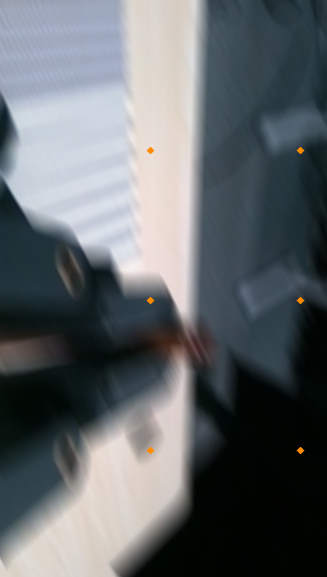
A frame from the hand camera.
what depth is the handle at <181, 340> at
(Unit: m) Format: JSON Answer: {"answer_m": 0.100}
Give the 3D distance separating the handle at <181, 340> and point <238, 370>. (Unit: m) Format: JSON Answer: {"answer_m": 1.739}
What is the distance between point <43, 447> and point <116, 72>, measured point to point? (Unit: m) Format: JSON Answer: {"answer_m": 0.331}
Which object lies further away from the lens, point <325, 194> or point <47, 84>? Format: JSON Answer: {"answer": "point <325, 194>"}
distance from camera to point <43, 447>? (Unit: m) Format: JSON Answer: {"answer_m": 0.063}
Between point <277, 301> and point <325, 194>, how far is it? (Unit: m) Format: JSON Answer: {"answer_m": 0.614}
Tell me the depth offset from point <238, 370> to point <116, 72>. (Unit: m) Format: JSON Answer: {"answer_m": -1.446}
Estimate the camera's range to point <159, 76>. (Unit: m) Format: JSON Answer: {"answer_m": 0.367}
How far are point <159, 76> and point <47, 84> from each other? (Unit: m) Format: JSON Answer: {"answer_m": 0.107}
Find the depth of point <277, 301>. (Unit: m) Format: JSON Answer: {"answer_m": 2.346}
